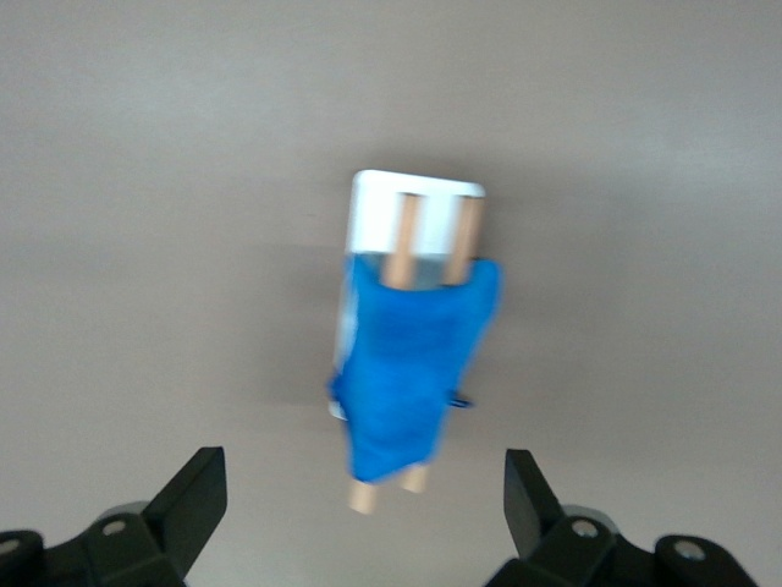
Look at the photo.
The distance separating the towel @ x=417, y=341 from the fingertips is 16.2 cm.
